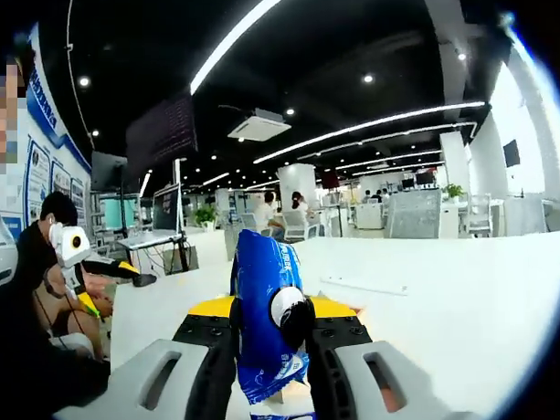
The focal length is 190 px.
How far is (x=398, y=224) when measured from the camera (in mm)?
1178

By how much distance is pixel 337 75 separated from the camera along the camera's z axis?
2.386 m

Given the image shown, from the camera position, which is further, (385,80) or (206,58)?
(385,80)

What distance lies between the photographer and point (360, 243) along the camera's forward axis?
92.2cm

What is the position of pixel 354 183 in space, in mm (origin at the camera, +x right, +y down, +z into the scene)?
(2342, -840, 5657)

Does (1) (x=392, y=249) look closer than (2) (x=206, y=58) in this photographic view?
Yes

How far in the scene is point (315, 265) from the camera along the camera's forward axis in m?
0.689

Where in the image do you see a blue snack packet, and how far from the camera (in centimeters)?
(259, 281), 10.4 centimeters

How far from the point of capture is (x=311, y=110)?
3477mm

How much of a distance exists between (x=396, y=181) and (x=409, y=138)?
1.444 m

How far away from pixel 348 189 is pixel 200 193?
14.913 feet

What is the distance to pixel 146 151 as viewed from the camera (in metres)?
0.849

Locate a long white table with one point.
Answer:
[459,290]

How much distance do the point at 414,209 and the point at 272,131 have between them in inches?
125.14

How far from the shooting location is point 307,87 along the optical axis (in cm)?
271.8

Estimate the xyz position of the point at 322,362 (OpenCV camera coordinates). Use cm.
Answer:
(1.7, 5.8, 5.5)

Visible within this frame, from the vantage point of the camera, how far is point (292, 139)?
4.736 metres

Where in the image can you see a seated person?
[42,252]

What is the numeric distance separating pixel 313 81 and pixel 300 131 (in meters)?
1.793

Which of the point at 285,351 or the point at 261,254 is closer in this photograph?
the point at 285,351
